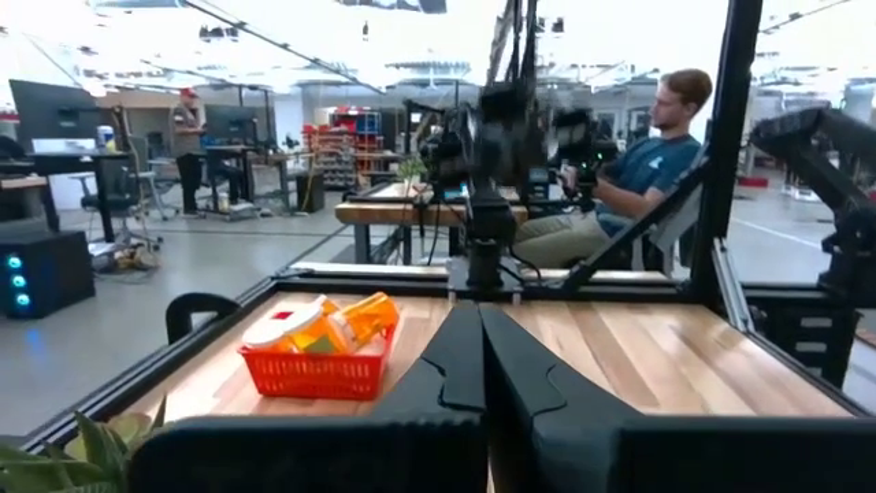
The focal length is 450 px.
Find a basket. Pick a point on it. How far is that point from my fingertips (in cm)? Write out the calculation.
Where the fingertips would meet: pixel (481, 327), depth: about 11.0 cm
Basket: pixel (299, 375), depth: about 45.2 cm
Ahead = object depth - fingertip depth = 45.2 - 11.0 = 34.2 cm
Right of the fingertips: about -15.5 cm
Down from the fingertips: about 10.9 cm
Total distance = sqrt(ahead^2 + right^2 + down^2) = sqrt(34.2^2 + (-15.5)^2 + 10.9^2) = 39.1 cm
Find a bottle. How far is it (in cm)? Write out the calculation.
Pixel: (366, 317)
Opposite edges: (356, 303), (377, 333)
Span in pixels = sqrt((377 - 356)^2 + (333 - 303)^2) = 37 px
Actual span: about 4.1 cm
Distance = focal length * actual span / span in pixels = 450 * 4.1 / 37 = 49.9 cm
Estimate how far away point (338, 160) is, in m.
5.152
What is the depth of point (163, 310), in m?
2.960
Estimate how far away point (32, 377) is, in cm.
212.0
